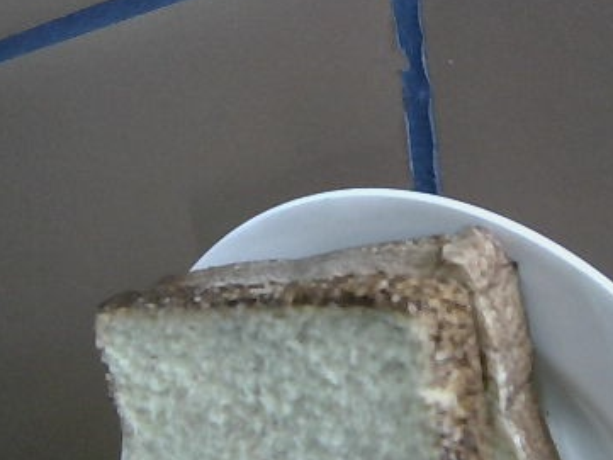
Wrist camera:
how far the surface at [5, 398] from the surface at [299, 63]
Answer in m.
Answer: Approx. 0.216 m
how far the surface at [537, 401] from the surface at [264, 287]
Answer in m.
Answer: Approx. 0.071 m
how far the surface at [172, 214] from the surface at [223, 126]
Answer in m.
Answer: Approx. 0.041 m
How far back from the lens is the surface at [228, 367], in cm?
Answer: Approx. 18.5 cm
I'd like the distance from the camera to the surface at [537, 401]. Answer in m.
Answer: Approx. 0.187 m
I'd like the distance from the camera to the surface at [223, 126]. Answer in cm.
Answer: Approx. 27.2 cm
